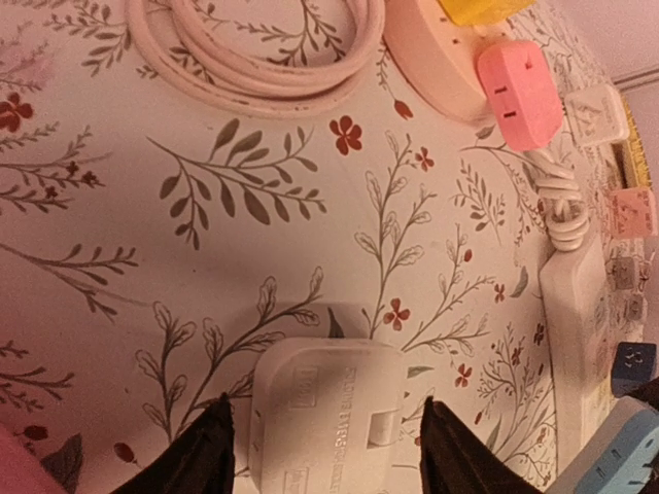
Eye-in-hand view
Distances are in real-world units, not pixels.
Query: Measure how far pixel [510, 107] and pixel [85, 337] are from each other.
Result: 0.193 m.
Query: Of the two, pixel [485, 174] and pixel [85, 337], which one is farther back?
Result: Pixel [485, 174].
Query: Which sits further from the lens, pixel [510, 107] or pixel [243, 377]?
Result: Pixel [510, 107].
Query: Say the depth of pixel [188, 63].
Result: 0.109 m.
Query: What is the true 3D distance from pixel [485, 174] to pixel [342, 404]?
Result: 0.152 m.
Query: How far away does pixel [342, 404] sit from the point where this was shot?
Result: 0.110 m.
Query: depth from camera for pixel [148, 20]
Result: 0.101 m.
